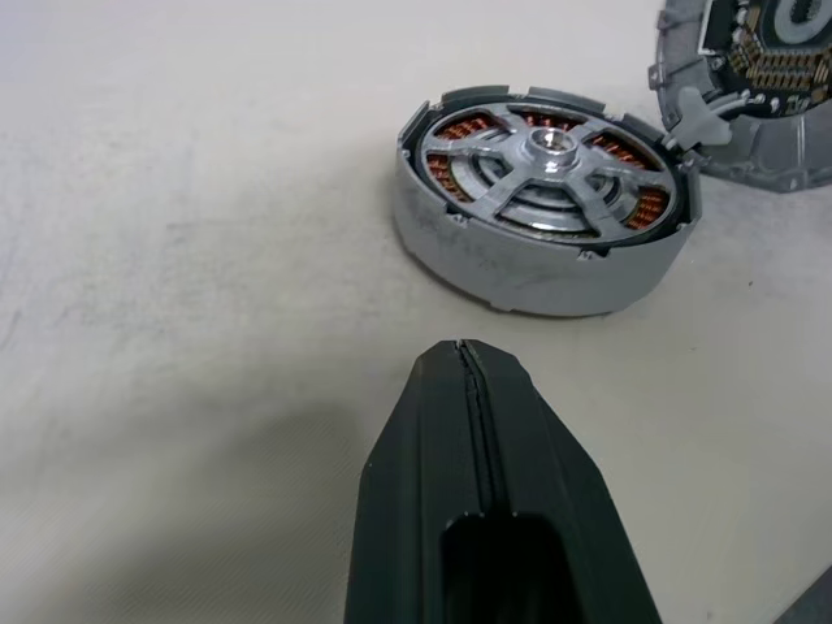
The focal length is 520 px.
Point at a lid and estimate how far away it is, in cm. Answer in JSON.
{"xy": [741, 74], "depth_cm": 14.3}
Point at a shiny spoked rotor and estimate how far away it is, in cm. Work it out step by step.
Location: (559, 174)
Opposite edges: (418, 149), (679, 195)
Size in the image = √((679 − 418)² + (195 − 149)²) = 265 px
Real size ≈ 8.0 cm
Depth = focal length × real size ÷ size in the image = 520 × 8.0 ÷ 265 = 15.7 cm
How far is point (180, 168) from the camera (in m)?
0.180
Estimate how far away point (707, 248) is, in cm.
17.6
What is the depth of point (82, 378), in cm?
12.1
